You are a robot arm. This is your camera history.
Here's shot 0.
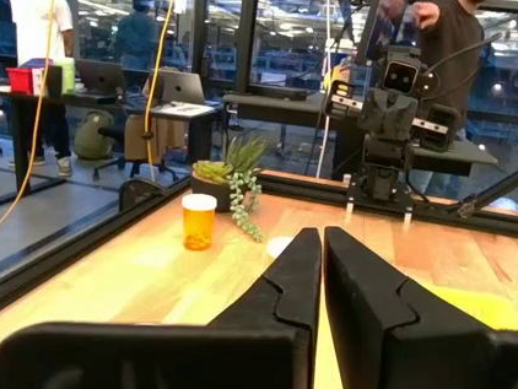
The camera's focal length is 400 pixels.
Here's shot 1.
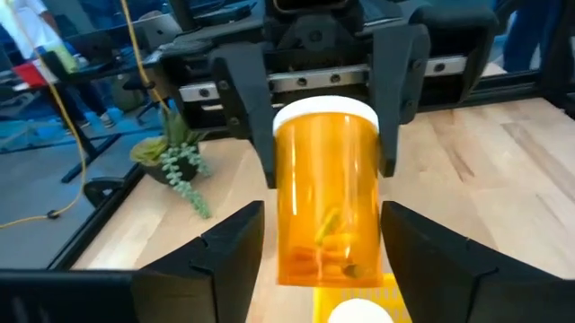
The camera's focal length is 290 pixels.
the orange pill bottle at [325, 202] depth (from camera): 10cm
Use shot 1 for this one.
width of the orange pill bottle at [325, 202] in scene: 4cm
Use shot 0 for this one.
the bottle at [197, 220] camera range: 53cm
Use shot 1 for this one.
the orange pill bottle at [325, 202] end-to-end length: 6cm
